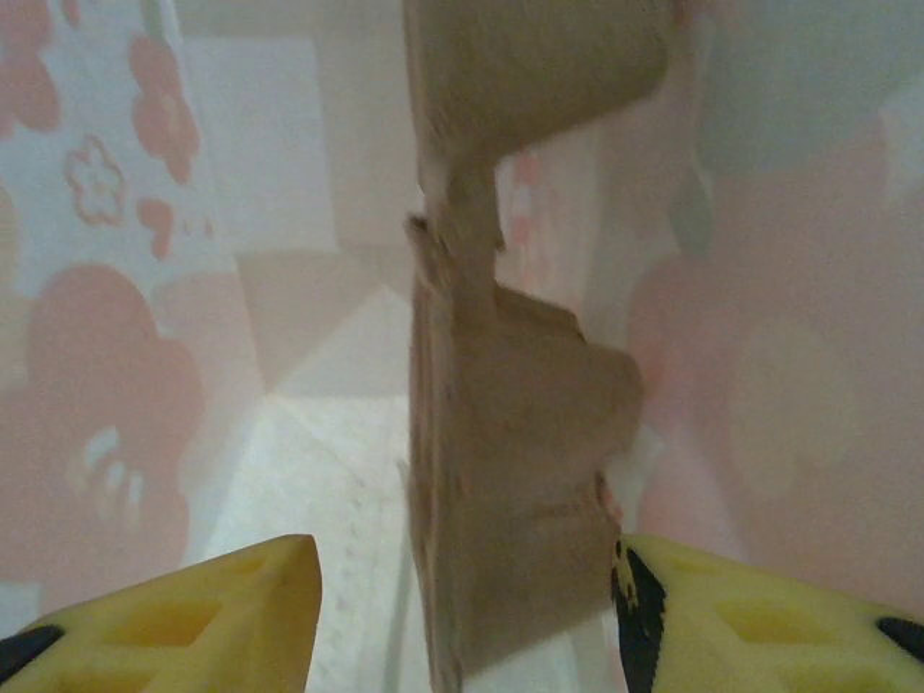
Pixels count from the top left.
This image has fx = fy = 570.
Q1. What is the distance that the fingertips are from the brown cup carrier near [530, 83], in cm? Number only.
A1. 7.2

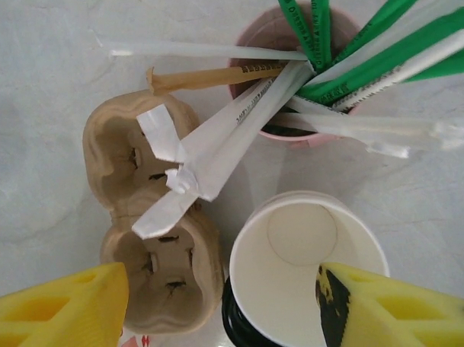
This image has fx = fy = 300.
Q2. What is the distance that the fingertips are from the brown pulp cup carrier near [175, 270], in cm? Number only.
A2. 22.2

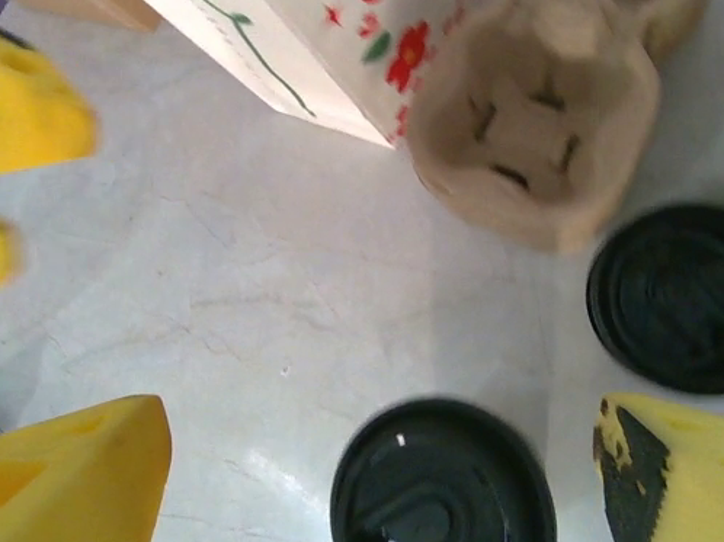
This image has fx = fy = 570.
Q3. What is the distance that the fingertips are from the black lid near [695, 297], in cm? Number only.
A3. 24.2

